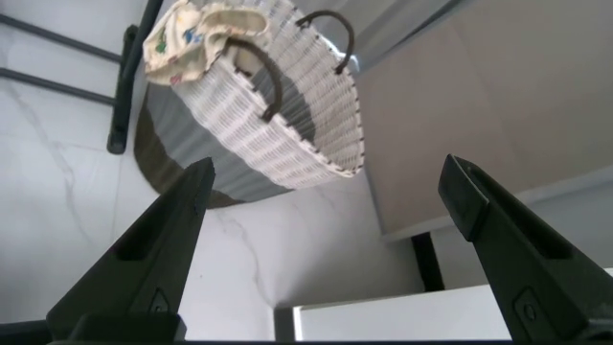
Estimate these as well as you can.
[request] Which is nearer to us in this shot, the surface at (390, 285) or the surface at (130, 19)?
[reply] the surface at (130, 19)
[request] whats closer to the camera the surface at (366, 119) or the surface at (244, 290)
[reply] Closer: the surface at (244, 290)
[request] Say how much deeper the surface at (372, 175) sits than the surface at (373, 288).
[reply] 9.2 inches more distance.
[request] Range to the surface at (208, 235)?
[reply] Depth: 33.2 inches.
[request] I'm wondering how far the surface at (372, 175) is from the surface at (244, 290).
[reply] Close to 31.2 inches.
